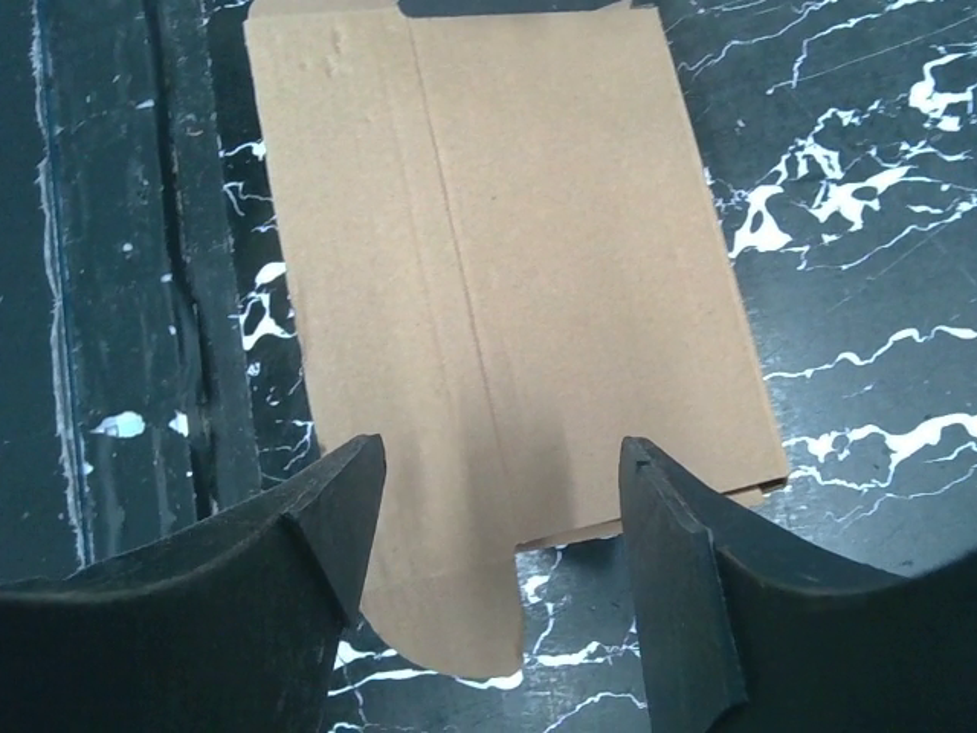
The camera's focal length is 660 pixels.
Find the distance between the box at (522,327) and the camera. Round it. Don't use digits. -> Eight inches
